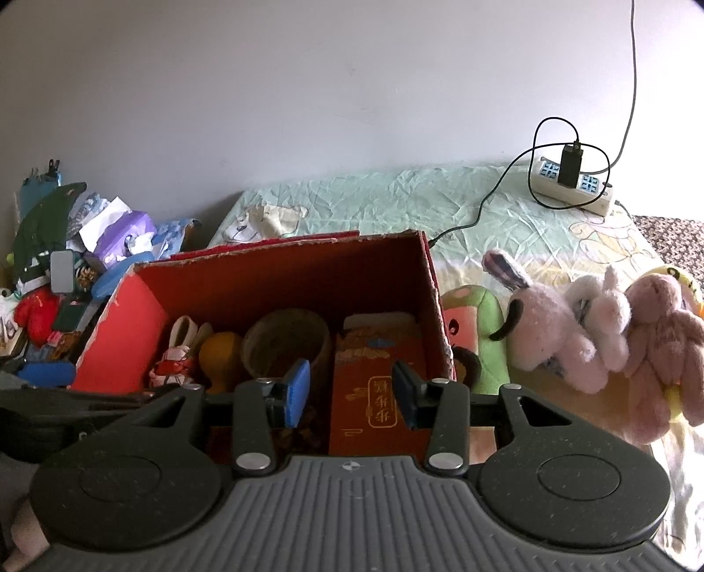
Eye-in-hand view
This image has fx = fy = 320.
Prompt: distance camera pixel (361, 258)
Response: 27.8 cm

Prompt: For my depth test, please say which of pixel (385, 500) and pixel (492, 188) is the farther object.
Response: pixel (492, 188)

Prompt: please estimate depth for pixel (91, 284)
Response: 51.3 cm

